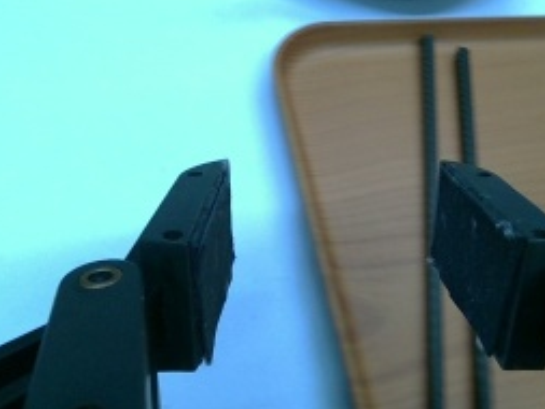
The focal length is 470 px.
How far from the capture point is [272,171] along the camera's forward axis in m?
0.197

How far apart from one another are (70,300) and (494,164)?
0.185 metres

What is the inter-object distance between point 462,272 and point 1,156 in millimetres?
174

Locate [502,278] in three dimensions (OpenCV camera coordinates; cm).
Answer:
(4.0, 1.3, 7.9)

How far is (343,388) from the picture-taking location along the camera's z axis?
0.156 meters

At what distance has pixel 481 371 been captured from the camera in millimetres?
155

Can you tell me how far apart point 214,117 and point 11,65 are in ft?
0.303

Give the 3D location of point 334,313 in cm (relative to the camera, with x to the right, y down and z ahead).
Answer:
(2.1, 3.6, 15.2)

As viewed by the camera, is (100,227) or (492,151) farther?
(492,151)

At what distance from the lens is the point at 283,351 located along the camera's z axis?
0.161 m

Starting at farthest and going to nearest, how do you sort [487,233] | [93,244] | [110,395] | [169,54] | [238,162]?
[169,54], [238,162], [93,244], [487,233], [110,395]

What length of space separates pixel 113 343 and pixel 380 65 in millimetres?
196

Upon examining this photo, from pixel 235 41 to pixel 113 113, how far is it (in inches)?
2.85

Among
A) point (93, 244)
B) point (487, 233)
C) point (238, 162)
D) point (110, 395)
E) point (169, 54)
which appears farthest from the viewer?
point (169, 54)

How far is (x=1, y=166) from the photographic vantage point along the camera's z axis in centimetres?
18.4

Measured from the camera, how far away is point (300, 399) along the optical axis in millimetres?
153

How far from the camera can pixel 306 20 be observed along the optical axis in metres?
0.248

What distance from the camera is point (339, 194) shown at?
0.185m

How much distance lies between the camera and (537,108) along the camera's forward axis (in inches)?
8.73

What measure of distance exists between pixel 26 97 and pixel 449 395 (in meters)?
0.202

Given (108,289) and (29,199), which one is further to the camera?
(29,199)

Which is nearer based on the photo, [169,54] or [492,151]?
[492,151]

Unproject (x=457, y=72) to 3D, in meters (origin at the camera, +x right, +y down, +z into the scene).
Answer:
(0.093, -0.066, 0.227)
